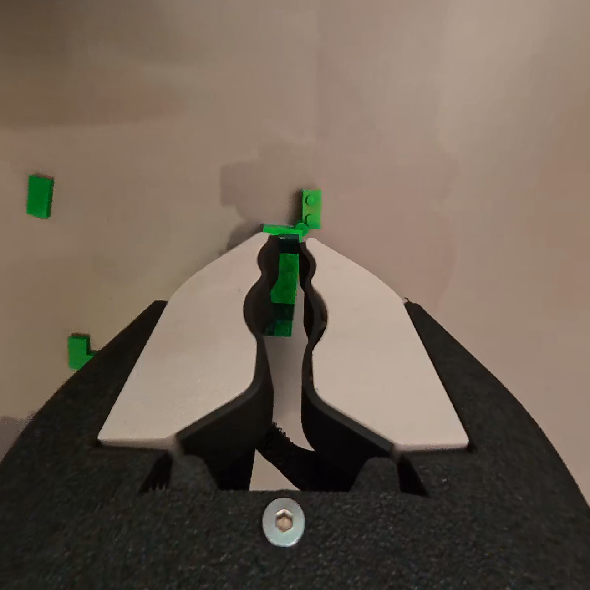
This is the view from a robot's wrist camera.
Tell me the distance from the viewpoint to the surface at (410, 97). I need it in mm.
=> 146
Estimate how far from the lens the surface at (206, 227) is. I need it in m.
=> 0.158
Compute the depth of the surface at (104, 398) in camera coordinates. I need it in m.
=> 0.071
